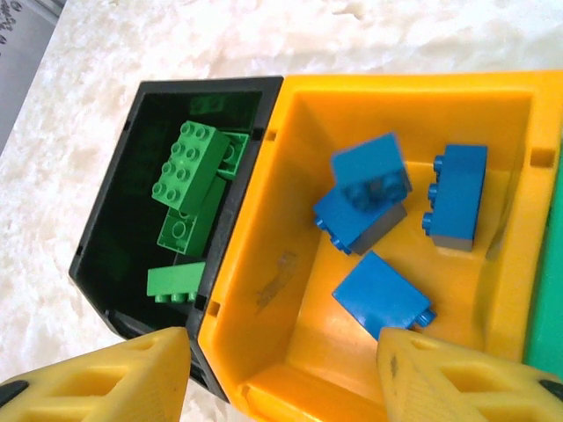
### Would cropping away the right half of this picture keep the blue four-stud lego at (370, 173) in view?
No.

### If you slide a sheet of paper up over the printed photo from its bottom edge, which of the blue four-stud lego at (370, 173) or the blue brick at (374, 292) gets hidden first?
The blue brick.

